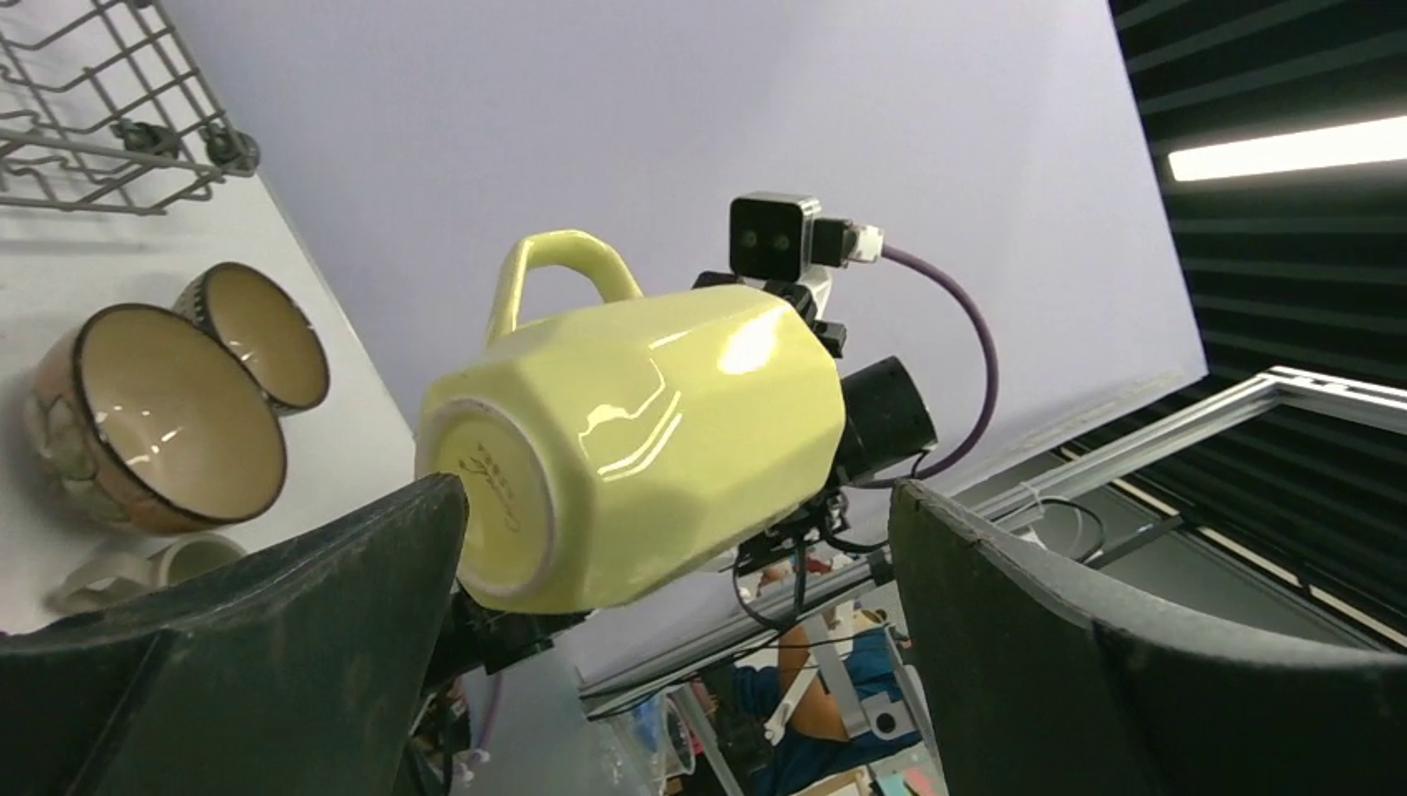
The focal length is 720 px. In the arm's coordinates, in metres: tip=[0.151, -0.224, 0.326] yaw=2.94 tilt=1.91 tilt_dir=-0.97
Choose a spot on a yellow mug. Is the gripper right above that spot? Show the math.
Yellow mug: pixel (632, 430)
Spot straight below the gripper: (613, 518)
Error right in the image ≈ -0.014 m, ignoring height (the point only appears right of the landing spot because of the viewpoint)
Error up in the image ≈ 0.005 m
Image right, in the arm's axes = (cos(yaw), sin(yaw)) = (cos(2.94), sin(2.94)) = (-0.980, 0.200)
Image up, in the arm's axes = (-sin(yaw), cos(yaw)) = (-0.200, -0.980)
Move = error right · image right + error up · image up = -0.014 · (-0.980, 0.200) + 0.005 · (-0.200, -0.980) = (0.013, -0.008) m
New position = tip + move = (0.151, -0.224) + (0.013, -0.008) = (0.164, -0.232) m
Distance to move = √(0.013² + (-0.008)²) = 0.015 m
Lined up (within 0.02 m)? 0.015 < 0.02, so yes
